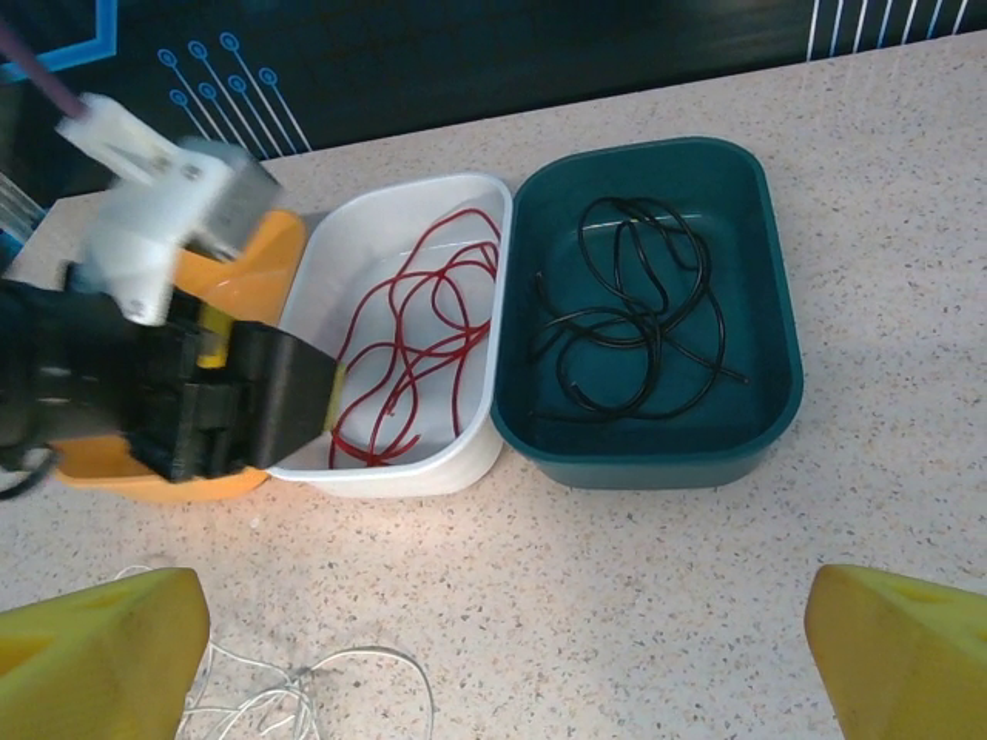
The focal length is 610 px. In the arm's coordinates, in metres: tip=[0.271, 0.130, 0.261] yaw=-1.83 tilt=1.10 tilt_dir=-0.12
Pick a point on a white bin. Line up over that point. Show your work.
White bin: pixel (361, 242)
Going straight down, the gripper lands: below the picture
Offset right in the picture ≈ -0.172 m
Offset up in the picture ≈ 0.354 m
Picture right, in the arm's axes = (cos(yaw), sin(yaw)) = (cos(-1.83), sin(-1.83)) = (-0.256, -0.967)
Picture up, in the arm's axes = (-sin(yaw), cos(yaw)) = (0.967, -0.256)
Move = offset right · picture right + offset up · picture up = -0.172 · (-0.256, -0.967) + 0.354 · (0.967, -0.256) = (0.386, 0.076) m
Goal = tip + move = (0.271, 0.130) + (0.386, 0.076) = (0.657, 0.206) m
Distance to move = √(0.386² + 0.076²) = 0.393 m
Lined up to begin with (within 0.02 m)? 0.393 ≥ 0.02, so no
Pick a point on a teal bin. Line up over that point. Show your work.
Teal bin: pixel (711, 178)
Going straight down, the gripper lands: below the picture
Offset right in the picture ≈ 0.100 m
Offset up in the picture ≈ 0.331 m
Picture right, in the arm's axes = (cos(yaw), sin(yaw)) = (cos(-1.83), sin(-1.83)) = (-0.256, -0.967)
Picture up, in the arm's axes = (-sin(yaw), cos(yaw)) = (0.967, -0.256)
Move = offset right · picture right + offset up · picture up = 0.100 · (-0.256, -0.967) + 0.331 · (0.967, -0.256) = (0.294, -0.181) m
Goal = tip + move = (0.271, 0.130) + (0.294, -0.181) = (0.565, -0.051) m
Distance to move = √(0.294² + (-0.181)²) = 0.345 m
Lined up to begin with (within 0.02 m)? 0.345 ≥ 0.02, so no
